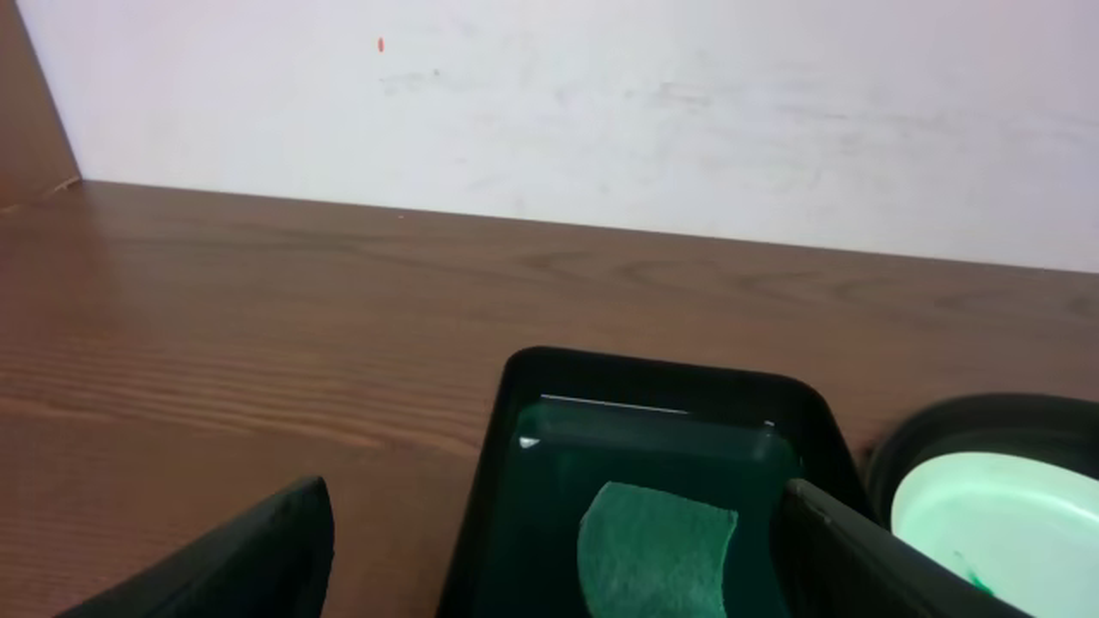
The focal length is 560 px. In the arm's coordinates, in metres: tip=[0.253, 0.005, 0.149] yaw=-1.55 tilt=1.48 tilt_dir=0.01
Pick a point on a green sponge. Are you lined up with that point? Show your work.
Green sponge: at (655, 534)
Where the gripper would land if lowered straight down: below the image
Offset right in the image ≈ 0.057 m
Offset up in the image ≈ 0.095 m
Image right, in the arm's axes = (cos(yaw), sin(yaw)) = (cos(-1.55), sin(-1.55)) = (0.021, -1.000)
Image up, in the arm's axes = (-sin(yaw), cos(yaw)) = (1.000, 0.021)
Move = offset right · image right + offset up · image up = 0.057 · (0.021, -1.000) + 0.095 · (1.000, 0.021) = (0.096, -0.055) m
New position = tip + move = (0.253, 0.005) + (0.096, -0.055) = (0.349, -0.050) m
Distance to move = √(0.096² + (-0.055)²) = 0.111 m
Lined up (within 0.02 m)? 0.111 ≥ 0.02, so no
